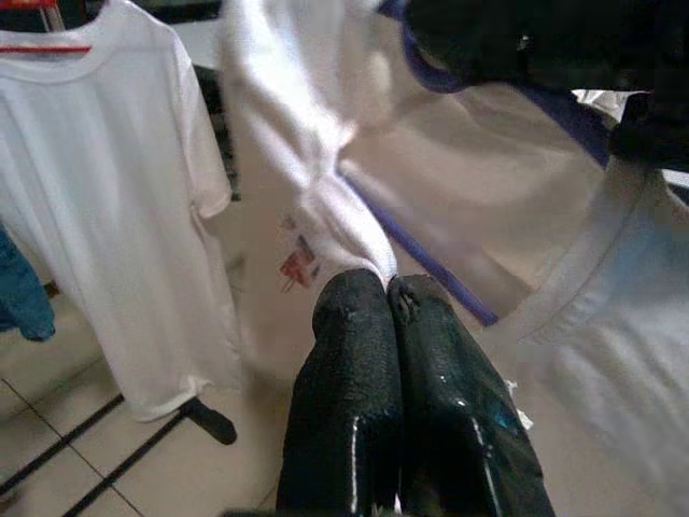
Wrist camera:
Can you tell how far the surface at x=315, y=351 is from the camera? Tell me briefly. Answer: 2.8 inches from the camera.
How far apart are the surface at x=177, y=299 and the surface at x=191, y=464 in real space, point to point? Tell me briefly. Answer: It comes to 12.9 inches.
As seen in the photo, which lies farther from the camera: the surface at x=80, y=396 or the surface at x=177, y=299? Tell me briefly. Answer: Looks like the surface at x=80, y=396.
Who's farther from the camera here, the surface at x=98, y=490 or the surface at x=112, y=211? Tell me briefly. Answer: My answer is the surface at x=98, y=490.
